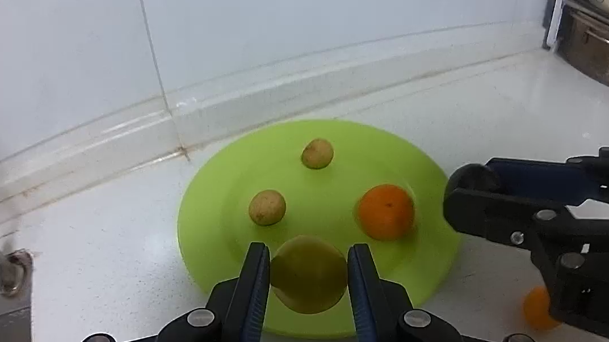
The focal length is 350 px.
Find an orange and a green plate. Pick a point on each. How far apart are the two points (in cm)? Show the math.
Orange: at (386, 209), depth ≈ 23.4 cm
Green plate: at (215, 229), depth ≈ 25.3 cm
Difference across the image ≈ 12.4 cm
Depth difference = 25.3 - 23.4 = 1.9 cm
Distance = √(difference across the image² + depth difference²) = √(12.4² + 1.9²) = 12.5 cm
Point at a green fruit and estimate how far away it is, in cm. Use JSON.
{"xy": [307, 267], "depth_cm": 11.3}
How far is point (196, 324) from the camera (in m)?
0.073
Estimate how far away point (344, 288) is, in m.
0.119
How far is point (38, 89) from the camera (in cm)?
24.6
